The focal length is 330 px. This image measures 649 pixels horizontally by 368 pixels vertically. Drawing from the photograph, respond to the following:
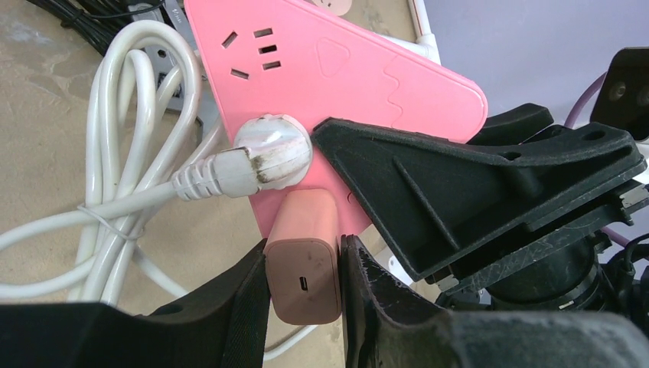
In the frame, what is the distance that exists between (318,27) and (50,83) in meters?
0.216

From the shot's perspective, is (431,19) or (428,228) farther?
(431,19)

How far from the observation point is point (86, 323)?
0.103ft

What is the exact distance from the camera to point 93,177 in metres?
0.146

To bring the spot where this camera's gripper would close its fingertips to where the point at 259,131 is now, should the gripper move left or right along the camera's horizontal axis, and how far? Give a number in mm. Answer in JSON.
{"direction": "left", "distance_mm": 20}

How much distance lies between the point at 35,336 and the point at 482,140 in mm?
187

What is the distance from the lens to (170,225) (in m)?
0.269

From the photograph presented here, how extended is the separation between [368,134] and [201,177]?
0.068 meters

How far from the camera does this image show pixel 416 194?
0.466ft

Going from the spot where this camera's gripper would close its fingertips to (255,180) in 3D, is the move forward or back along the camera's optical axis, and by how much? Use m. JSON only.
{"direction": "back", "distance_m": 0.022}

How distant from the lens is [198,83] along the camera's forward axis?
15.3 cm

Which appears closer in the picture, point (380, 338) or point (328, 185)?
point (380, 338)

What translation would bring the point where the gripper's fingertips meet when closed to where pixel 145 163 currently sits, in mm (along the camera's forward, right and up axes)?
(3, -77, 35)

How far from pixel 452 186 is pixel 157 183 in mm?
132

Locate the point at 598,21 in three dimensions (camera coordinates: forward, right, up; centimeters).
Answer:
(48.2, 39.8, 24.4)

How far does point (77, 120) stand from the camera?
0.772ft

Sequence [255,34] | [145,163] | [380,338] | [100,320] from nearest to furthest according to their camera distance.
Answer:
[100,320] < [380,338] < [255,34] < [145,163]

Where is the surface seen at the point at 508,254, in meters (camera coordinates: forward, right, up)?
(0.141, 0.077, -0.029)

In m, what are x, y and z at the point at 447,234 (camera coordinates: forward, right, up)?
(0.142, 0.051, -0.020)

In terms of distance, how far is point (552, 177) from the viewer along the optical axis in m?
0.133

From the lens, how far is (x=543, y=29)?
52.7 centimetres

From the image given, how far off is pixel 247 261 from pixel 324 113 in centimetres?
6.8

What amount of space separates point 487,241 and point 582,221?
0.040 m

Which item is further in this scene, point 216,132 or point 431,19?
point 431,19

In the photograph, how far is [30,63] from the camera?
0.728ft

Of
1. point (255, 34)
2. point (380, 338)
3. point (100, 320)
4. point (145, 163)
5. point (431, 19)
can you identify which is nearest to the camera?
point (100, 320)

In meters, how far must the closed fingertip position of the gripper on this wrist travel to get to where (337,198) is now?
0.024
